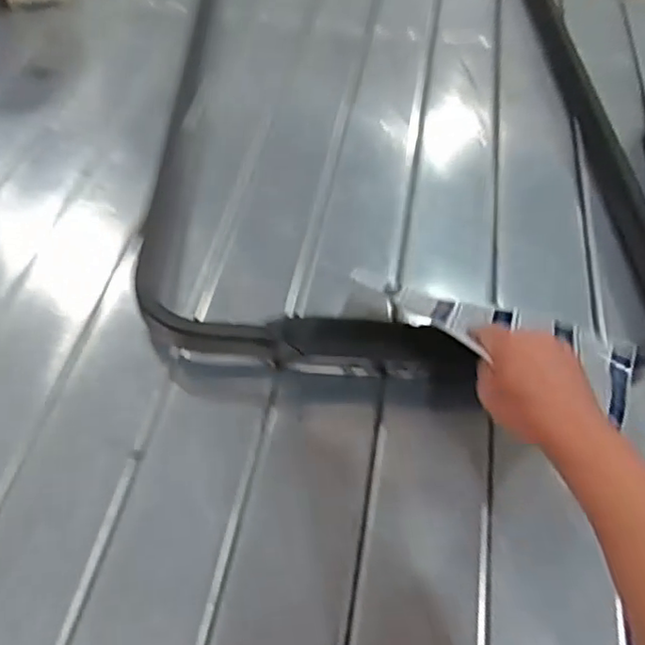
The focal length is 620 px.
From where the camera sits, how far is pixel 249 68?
94.2 cm

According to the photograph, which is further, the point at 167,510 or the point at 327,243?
the point at 327,243

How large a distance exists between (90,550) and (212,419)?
14.5 cm

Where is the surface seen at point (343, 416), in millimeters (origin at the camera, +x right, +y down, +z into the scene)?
(16, 84, 588)

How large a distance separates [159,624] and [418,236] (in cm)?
47.2

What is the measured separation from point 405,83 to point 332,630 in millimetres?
739

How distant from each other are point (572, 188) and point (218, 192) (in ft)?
1.436

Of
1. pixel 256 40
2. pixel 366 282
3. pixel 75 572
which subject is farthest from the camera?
pixel 256 40

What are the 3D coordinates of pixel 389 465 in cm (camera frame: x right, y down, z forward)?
(5.5, 12.2, 56.3)

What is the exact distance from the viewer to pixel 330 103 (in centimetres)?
87.6

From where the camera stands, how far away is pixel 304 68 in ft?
3.125

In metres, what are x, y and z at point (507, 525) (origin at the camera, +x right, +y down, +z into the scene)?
(0.147, 0.162, 0.539)

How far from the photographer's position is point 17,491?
1.700ft

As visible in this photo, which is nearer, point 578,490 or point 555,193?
point 578,490

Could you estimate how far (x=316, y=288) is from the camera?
0.678m

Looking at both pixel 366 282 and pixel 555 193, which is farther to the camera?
pixel 555 193

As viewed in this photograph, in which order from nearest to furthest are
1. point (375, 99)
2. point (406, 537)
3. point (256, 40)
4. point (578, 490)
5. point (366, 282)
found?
point (578, 490) < point (406, 537) < point (366, 282) < point (375, 99) < point (256, 40)

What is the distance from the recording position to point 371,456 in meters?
0.567

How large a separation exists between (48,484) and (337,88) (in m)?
0.674

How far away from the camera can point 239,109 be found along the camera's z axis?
83.8 centimetres

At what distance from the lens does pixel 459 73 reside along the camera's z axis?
925 mm

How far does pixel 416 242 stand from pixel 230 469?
1.119 feet

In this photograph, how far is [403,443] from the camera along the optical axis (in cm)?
57.4
